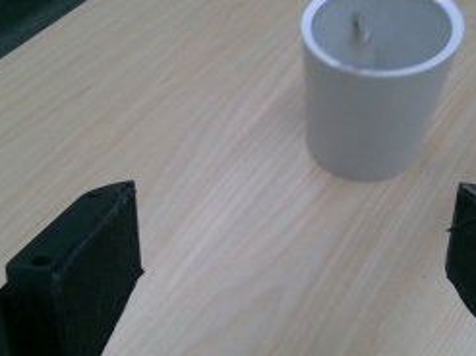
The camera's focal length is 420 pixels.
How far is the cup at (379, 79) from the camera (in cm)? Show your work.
True size ≈ 7.6 cm
Edges: (304, 79), (446, 79)
Size in pixels = 446 - 304 = 142 px
Distance = focal length * true size / size in pixels = 420 * 7.6 / 142 = 22.5 cm
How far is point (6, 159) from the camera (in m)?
0.337
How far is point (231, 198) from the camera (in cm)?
29.1
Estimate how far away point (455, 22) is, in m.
0.224
